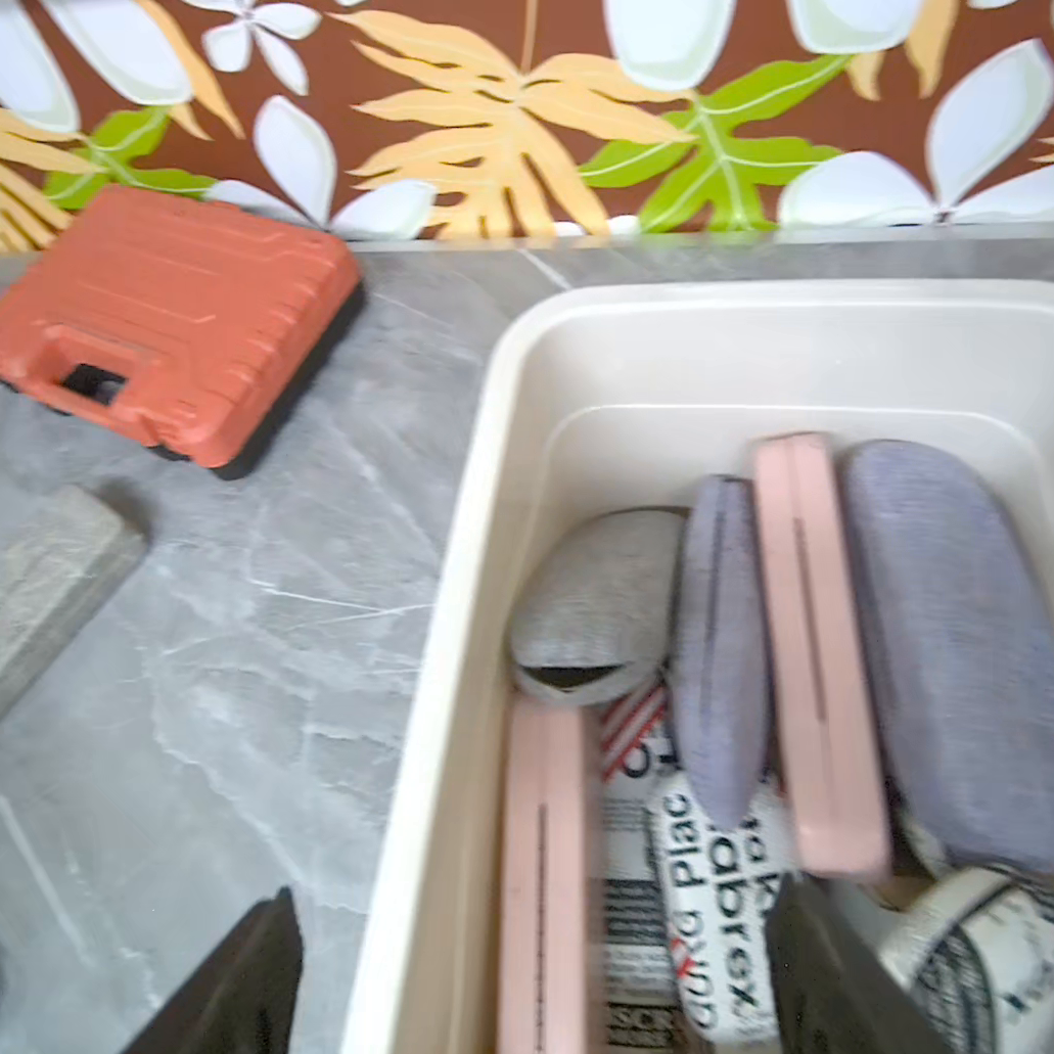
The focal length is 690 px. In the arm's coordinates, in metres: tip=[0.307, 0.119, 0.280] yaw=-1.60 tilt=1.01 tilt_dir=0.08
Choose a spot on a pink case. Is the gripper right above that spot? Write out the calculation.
Pink case: pixel (827, 739)
Spot straight below the gripper: (596, 965)
Gap right in the image ≈ 0.084 m
Gap up in the image ≈ 0.064 m
Image right, in the arm's axes = (cos(yaw), sin(yaw)) = (cos(-1.60), sin(-1.60)) = (-0.029, -1.000)
Image up, in the arm's axes = (-sin(yaw), cos(yaw)) = (1.000, -0.029)
Move = gap right * image right + gap up * image up = 0.084 * (-0.029, -1.000) + 0.064 * (1.000, -0.029) = (0.062, -0.086) m
Goal = tip + move = (0.307, 0.119) + (0.062, -0.086) = (0.369, 0.033) m
Distance to move = sqrt(0.062^2 + (-0.086)^2) = 0.106 m
Lined up (within 0.02 m)? 0.106 >= 0.02, so no
